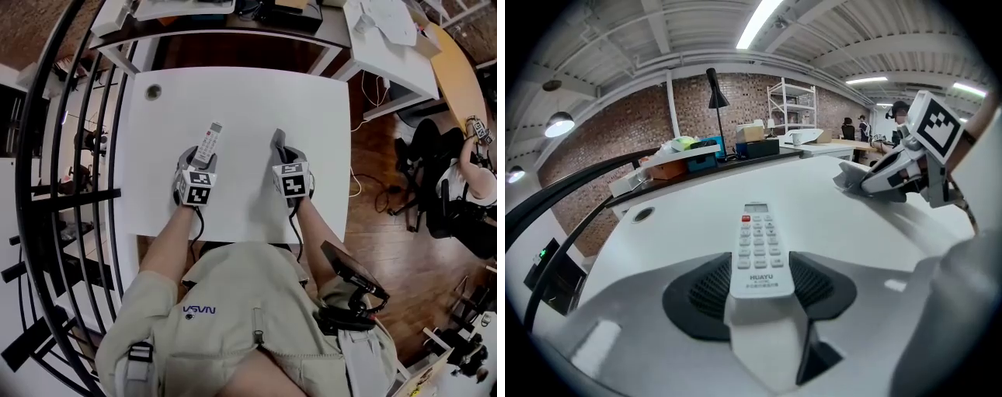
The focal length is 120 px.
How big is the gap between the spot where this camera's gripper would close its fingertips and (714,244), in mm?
70

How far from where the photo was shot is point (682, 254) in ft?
0.417

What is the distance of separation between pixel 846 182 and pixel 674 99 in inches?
115.95

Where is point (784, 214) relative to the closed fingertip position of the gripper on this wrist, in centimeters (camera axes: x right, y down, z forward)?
(3.6, -2.4, 7.0)

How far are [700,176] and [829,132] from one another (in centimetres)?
115.4

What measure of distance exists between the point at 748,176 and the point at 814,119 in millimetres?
2993

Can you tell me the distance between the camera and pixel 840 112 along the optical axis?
124.79 inches

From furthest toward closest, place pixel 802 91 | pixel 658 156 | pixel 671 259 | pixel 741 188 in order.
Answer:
1. pixel 802 91
2. pixel 658 156
3. pixel 741 188
4. pixel 671 259

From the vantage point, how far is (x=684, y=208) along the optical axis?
0.745 ft

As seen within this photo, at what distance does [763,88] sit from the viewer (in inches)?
84.23

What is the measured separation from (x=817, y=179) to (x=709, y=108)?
2.363 ft

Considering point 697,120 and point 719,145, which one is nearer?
point 719,145

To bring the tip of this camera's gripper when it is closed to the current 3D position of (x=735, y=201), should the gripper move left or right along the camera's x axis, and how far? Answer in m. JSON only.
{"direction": "left", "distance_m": 0.048}

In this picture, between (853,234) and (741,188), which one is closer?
(853,234)

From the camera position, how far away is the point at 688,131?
2015 millimetres

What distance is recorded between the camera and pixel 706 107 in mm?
1944

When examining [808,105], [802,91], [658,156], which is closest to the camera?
[658,156]

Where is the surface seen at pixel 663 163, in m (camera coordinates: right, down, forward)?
(-0.409, -0.144, 0.433)

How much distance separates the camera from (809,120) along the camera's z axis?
2.336 meters

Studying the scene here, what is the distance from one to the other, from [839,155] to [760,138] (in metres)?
0.611

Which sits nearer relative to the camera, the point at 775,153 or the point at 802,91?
the point at 775,153

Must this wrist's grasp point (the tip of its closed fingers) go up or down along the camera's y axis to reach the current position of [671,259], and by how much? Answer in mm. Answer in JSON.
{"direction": "down", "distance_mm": 29}

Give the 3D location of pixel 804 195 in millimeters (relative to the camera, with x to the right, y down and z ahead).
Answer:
(96, -1, 224)

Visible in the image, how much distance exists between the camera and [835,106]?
3000mm

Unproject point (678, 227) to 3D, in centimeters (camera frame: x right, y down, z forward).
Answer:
(-13.1, 5.4, 17.4)

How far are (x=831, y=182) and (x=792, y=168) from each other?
0.149m

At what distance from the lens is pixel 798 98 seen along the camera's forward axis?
243.7cm
